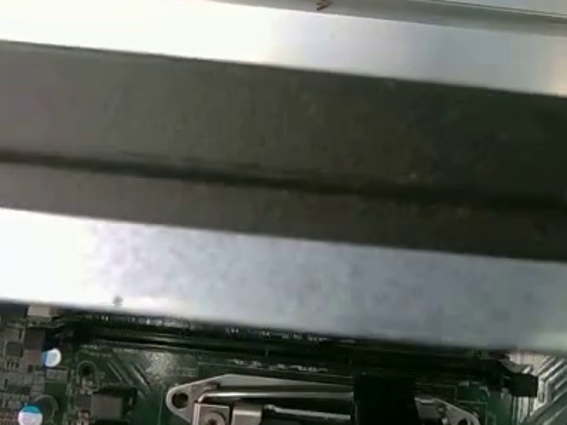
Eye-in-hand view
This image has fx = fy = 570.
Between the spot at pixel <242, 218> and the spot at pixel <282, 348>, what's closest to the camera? the spot at pixel <242, 218>
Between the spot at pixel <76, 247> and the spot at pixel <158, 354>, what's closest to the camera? the spot at pixel <76, 247>
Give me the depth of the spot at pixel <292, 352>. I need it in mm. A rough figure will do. ~189 mm
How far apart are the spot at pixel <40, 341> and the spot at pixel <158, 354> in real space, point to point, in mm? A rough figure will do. ~36 mm
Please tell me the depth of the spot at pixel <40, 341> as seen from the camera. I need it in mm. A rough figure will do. ~183 mm
